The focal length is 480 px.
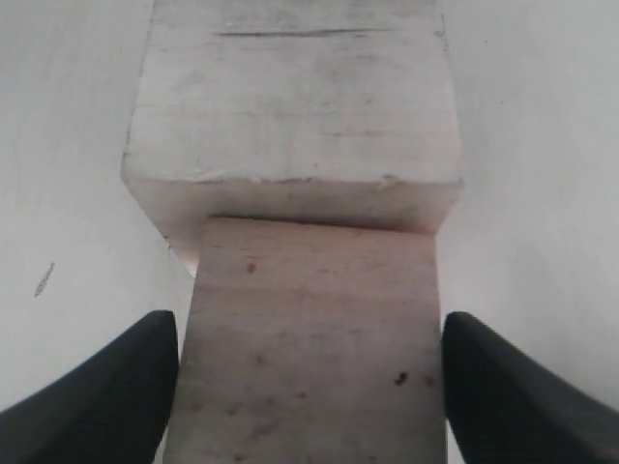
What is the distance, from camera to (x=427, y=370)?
103 millimetres

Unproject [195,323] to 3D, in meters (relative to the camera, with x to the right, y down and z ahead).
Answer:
(-0.025, 0.025, 0.107)

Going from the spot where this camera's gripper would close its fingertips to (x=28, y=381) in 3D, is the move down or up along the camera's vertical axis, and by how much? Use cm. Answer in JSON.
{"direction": "down", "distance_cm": 2.6}

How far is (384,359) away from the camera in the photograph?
10.4 centimetres

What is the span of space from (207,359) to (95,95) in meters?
0.164

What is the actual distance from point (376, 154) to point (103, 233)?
131mm

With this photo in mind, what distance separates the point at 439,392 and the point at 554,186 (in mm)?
132

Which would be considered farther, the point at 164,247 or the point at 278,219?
the point at 164,247

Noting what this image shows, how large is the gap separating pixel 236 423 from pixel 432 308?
0.049 m

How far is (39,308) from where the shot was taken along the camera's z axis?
181mm

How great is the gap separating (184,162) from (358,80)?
0.047m

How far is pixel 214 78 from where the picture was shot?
11.9 centimetres

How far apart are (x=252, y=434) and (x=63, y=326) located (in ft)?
0.369

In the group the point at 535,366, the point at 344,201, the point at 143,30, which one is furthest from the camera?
the point at 143,30

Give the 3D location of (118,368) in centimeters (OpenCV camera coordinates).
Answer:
(-3.4, 2.8, 8.7)

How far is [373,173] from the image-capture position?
0.107 metres

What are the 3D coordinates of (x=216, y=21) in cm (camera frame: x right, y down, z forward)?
(-2.5, -5.1, 12.8)

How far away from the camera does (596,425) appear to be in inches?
2.79

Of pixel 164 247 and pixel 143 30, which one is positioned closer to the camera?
pixel 164 247

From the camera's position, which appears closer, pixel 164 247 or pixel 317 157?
pixel 317 157

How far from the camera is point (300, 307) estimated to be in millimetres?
108

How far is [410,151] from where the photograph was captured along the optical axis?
0.357 feet

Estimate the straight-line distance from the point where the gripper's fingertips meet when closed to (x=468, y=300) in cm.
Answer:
8.4

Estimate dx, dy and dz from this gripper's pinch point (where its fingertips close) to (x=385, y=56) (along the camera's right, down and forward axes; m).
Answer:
(0.018, -0.073, 0.001)

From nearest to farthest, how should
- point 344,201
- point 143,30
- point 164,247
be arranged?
point 344,201 < point 164,247 < point 143,30

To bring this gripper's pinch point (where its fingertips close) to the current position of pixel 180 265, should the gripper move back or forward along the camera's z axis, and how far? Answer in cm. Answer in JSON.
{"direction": "forward", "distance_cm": 6.7}

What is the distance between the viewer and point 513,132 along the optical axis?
0.688 ft
